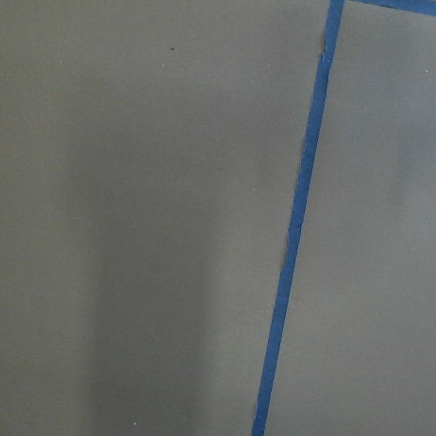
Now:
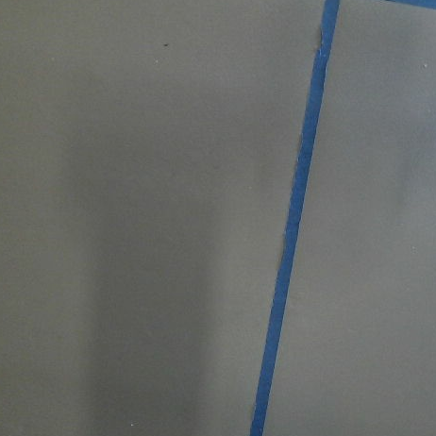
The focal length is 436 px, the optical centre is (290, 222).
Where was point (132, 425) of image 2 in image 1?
[135, 423]
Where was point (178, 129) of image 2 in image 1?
[184, 131]
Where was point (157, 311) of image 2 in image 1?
[160, 311]
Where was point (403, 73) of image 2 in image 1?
[404, 78]
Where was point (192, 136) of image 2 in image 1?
[198, 138]
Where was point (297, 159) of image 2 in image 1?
[300, 161]
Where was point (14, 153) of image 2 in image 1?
[22, 153]
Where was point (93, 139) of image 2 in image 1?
[100, 140]
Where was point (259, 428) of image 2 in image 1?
[260, 428]
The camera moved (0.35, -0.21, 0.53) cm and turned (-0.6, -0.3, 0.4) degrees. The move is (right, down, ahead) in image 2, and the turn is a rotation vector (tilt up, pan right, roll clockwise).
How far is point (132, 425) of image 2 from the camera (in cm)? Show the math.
In image 1: (135, 423)
Lens distortion: small
Corrected for the turn = (135, 423) rotated by (0.6, 0.3, -0.4) degrees = (140, 418)
Disparity in x = 140 - 132 = 8 px, too small to triangulate
Depth by eye ≈ 34.1 cm
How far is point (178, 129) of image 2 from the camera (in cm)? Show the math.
In image 1: (184, 131)
Lens distortion: small
Corrected for the turn = (184, 131) rotated by (0.6, 0.3, -0.4) degrees = (186, 127)
Disparity in x = 186 - 178 = 8 px, too small to triangulate
Depth by eye ≈ 31.3 cm
